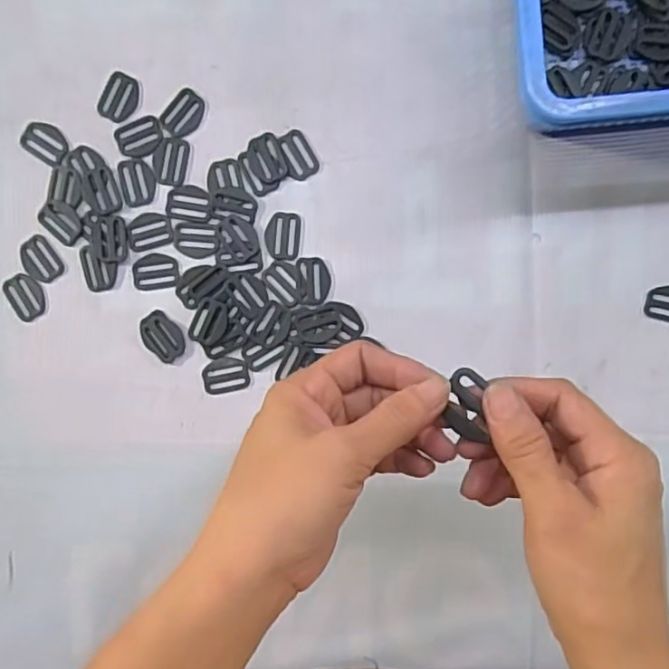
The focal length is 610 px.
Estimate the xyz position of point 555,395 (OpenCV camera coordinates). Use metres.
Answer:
(0.091, 0.025, 0.248)

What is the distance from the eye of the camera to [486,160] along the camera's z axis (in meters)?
0.431

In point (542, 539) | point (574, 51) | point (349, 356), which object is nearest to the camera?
point (542, 539)

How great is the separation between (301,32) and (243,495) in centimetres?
33.7

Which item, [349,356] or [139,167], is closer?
[349,356]

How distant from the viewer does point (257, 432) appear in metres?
0.245

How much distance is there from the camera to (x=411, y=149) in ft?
1.422

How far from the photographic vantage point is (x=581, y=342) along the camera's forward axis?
0.421m

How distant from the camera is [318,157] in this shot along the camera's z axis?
1.425 ft

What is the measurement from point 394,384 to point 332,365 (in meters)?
0.029

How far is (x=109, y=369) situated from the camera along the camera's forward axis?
438 mm

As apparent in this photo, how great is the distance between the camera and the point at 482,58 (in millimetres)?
431

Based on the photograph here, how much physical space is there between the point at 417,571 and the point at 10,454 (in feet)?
1.004

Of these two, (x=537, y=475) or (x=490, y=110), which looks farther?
(x=490, y=110)

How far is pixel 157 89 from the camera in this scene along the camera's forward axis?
0.438 meters

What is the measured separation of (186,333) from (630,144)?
1.080ft

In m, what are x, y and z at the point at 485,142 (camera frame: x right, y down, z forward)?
(0.104, -0.131, 0.432)

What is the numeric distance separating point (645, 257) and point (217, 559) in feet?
1.161

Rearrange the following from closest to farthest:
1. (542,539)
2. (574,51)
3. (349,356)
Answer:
(542,539) → (349,356) → (574,51)

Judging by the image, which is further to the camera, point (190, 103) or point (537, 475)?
point (190, 103)

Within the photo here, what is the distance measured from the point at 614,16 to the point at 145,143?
1.064 ft

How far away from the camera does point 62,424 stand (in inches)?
17.37

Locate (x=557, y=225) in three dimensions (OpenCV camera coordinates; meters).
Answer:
(0.153, -0.074, 0.425)
